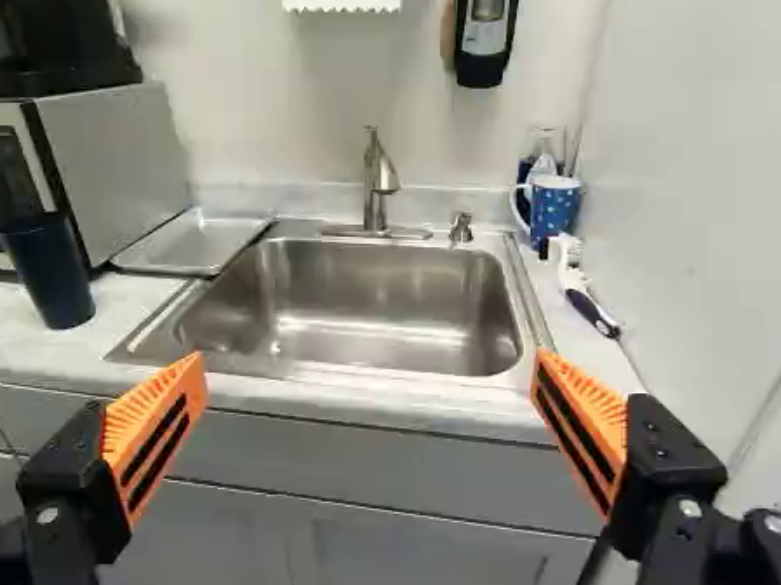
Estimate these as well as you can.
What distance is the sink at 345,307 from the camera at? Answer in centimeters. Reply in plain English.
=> The distance between the lens and the sink at 345,307 is 95.5 centimeters.
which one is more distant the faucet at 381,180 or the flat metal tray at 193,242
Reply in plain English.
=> In this photo, of the faucet at 381,180 and the flat metal tray at 193,242, the more distant one is the flat metal tray.
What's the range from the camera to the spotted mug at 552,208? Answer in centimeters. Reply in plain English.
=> The spotted mug at 552,208 sits 78.5 centimeters from the camera.
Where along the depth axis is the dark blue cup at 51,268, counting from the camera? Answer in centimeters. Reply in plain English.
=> Measured from the camera, the dark blue cup at 51,268 is 58.3 centimeters away.
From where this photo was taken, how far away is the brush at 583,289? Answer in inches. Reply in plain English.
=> The distance between the lens and the brush at 583,289 is 27.1 inches.
